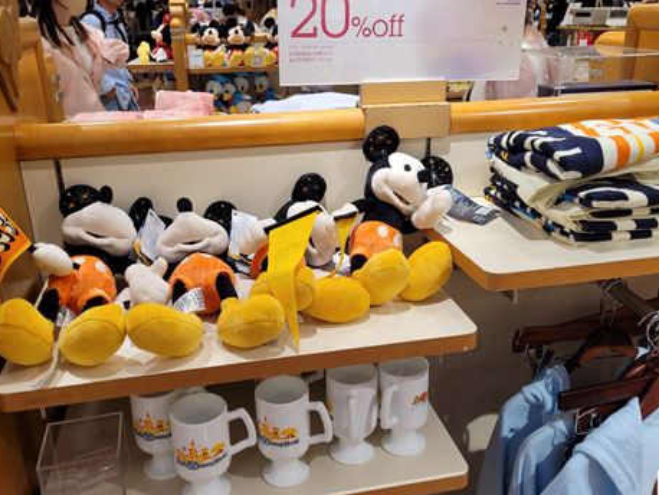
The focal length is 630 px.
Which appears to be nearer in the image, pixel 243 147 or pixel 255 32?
pixel 243 147

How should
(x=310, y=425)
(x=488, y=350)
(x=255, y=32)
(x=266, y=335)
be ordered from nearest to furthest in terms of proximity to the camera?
(x=266, y=335) → (x=310, y=425) → (x=488, y=350) → (x=255, y=32)

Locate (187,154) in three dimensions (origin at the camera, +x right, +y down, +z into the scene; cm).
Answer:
(-24, -16, 110)

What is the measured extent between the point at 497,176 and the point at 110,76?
93.0 inches

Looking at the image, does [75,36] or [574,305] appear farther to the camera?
[75,36]

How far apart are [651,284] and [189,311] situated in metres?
1.11

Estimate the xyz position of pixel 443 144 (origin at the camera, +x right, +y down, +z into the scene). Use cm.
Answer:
(22, -20, 120)

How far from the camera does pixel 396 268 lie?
2.99 ft

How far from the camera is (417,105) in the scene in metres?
1.13

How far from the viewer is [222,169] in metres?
1.12

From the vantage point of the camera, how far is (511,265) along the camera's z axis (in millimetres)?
904

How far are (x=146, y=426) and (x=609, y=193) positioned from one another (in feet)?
2.57

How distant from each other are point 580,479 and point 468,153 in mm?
611

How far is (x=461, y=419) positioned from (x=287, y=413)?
69cm

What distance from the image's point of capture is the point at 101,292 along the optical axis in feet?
3.12

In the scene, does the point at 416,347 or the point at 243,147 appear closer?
the point at 416,347

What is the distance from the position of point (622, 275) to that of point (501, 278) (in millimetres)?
207

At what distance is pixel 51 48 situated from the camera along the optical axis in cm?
242

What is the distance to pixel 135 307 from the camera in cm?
85

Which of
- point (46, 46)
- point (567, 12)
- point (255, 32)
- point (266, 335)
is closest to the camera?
point (266, 335)

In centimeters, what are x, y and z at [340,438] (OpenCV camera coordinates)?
(2, 32, 104)

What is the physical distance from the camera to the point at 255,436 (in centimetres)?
99

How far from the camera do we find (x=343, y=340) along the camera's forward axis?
888 mm
